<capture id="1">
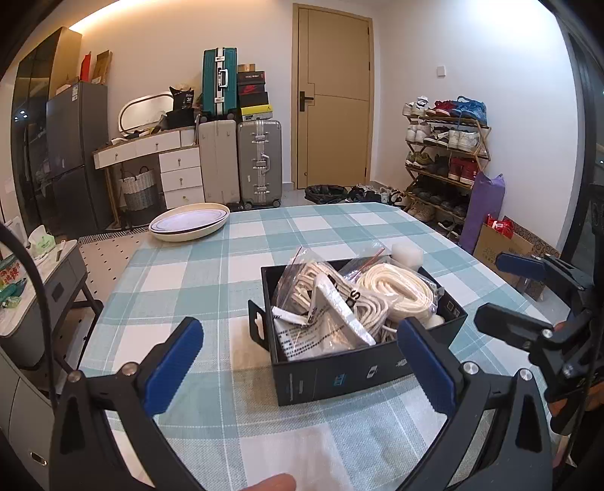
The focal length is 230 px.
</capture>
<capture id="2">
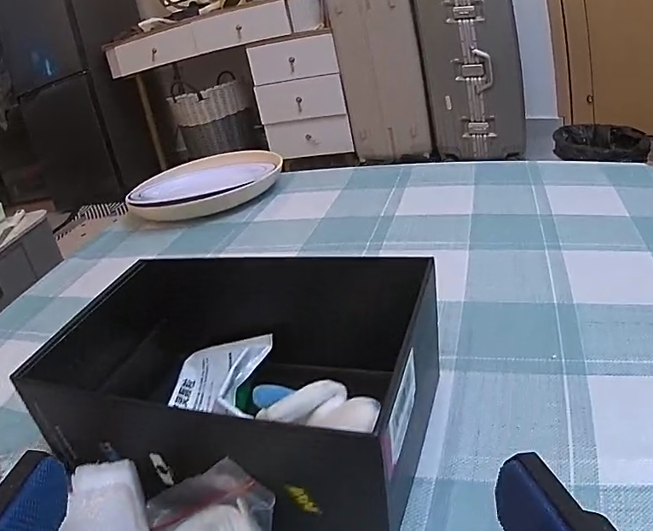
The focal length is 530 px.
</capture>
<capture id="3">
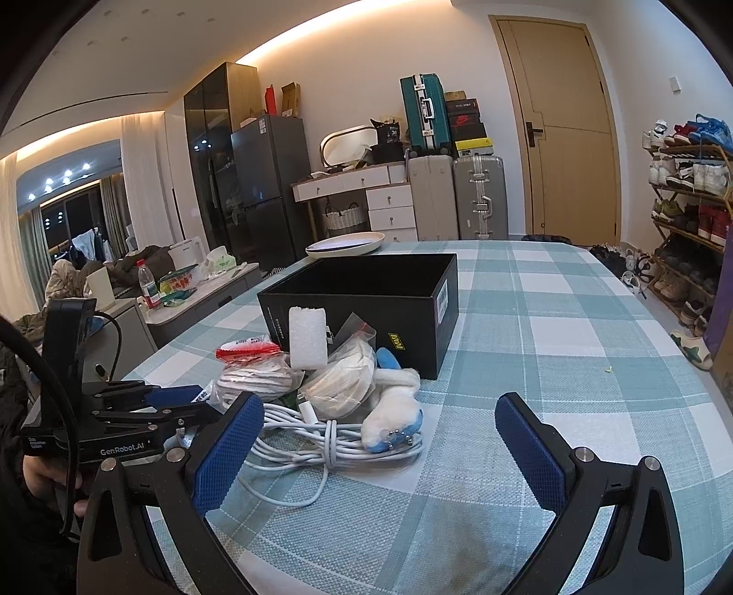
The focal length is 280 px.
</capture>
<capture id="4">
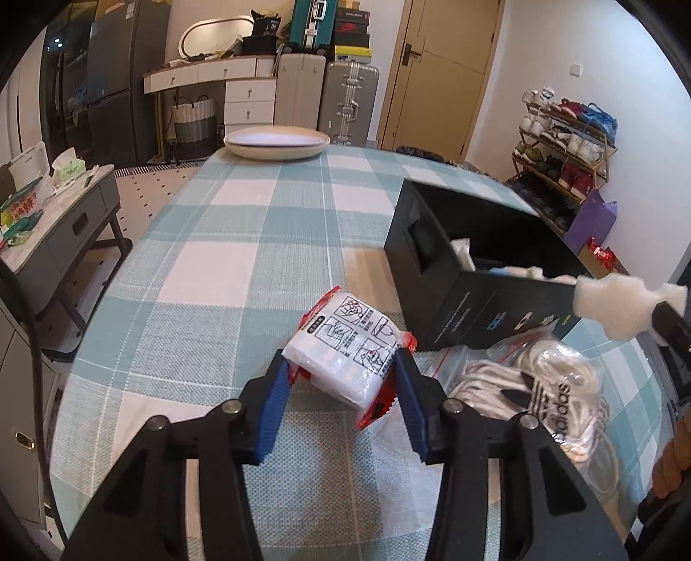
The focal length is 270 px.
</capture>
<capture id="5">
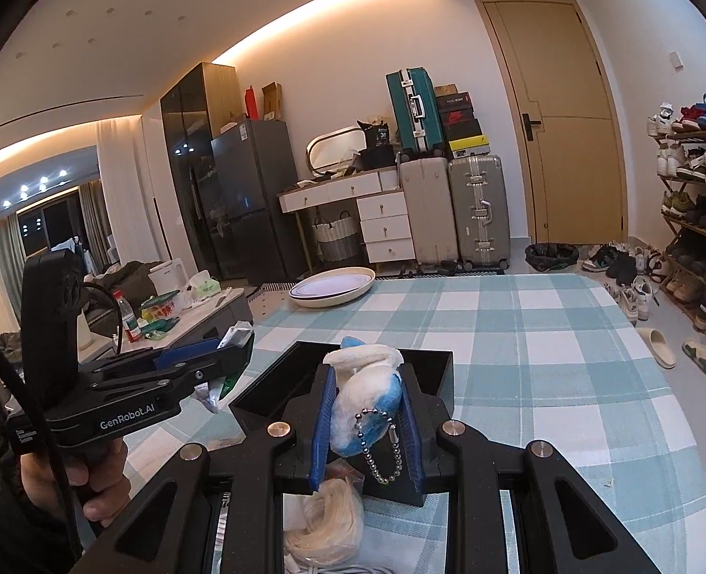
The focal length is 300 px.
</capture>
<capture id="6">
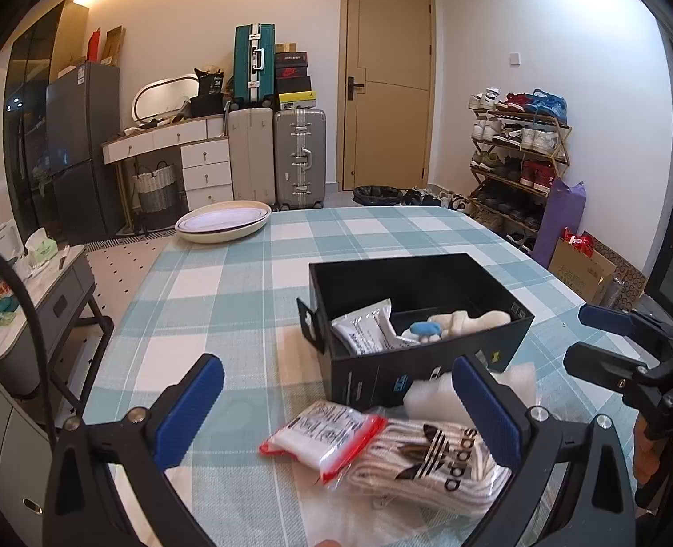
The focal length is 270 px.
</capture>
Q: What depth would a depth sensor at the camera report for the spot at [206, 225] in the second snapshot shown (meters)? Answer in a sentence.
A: The distance between the camera and the spot at [206, 225] in the second snapshot shown comes out to 0.55 m.
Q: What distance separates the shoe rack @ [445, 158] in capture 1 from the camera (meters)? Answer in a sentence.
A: The shoe rack @ [445, 158] in capture 1 sits 1.36 m from the camera.
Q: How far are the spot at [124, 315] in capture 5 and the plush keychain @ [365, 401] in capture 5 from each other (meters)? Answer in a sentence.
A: The estimated distance from the plush keychain @ [365, 401] in capture 5 to the spot at [124, 315] in capture 5 is 1.11 m.
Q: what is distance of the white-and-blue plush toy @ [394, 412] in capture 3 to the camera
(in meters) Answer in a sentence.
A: The distance from the camera to the white-and-blue plush toy @ [394, 412] in capture 3 is 0.15 m.
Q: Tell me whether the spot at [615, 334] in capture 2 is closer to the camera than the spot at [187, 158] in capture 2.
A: Yep.
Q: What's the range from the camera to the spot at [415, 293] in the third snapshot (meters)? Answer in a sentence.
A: The image puts the spot at [415, 293] in the third snapshot at a depth of 0.33 m.
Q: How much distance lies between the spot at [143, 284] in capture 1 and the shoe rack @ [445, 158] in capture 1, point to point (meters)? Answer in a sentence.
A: A straight line from the spot at [143, 284] in capture 1 to the shoe rack @ [445, 158] in capture 1 would be 1.83 m long.
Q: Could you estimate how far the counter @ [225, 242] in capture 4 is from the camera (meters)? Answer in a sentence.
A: In camera coordinates, the counter @ [225, 242] in capture 4 has a depth of 0.22 m.
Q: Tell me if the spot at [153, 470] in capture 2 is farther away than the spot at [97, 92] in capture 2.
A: Nope.
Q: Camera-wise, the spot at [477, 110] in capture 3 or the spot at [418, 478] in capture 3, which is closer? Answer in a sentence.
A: Comparing how far the spot at [477, 110] in capture 3 and the spot at [418, 478] in capture 3 are from the camera, the nearer is the spot at [418, 478] in capture 3.
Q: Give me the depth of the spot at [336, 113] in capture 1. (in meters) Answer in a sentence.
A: Measured from the camera, the spot at [336, 113] in capture 1 is 2.12 m away.
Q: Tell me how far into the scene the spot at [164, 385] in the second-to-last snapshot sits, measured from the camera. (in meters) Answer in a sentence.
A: The camera sees the spot at [164, 385] in the second-to-last snapshot at a depth of 0.12 m.
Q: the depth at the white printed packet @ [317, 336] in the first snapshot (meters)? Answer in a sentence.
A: Relative to the camera, the white printed packet @ [317, 336] in the first snapshot sits at a depth of 0.18 m.
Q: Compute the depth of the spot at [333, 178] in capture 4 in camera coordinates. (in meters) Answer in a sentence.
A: The camera is separated from the spot at [333, 178] in capture 4 by 0.37 m.
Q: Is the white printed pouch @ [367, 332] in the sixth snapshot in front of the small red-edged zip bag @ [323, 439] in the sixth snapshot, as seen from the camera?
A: Nope.
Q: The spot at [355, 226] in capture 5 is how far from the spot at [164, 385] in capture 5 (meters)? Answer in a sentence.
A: The estimated distance from the spot at [355, 226] in capture 5 to the spot at [164, 385] in capture 5 is 2.17 m.
